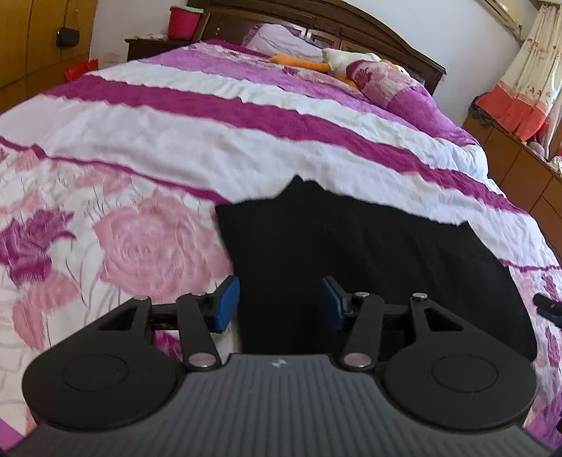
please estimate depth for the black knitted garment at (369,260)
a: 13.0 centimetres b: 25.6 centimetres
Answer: b
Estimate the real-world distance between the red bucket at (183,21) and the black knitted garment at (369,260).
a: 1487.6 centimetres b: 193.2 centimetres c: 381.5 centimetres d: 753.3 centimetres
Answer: b
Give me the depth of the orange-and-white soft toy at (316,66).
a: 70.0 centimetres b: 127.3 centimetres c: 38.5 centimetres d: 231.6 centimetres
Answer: b
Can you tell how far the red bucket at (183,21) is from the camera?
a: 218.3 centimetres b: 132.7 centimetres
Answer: b
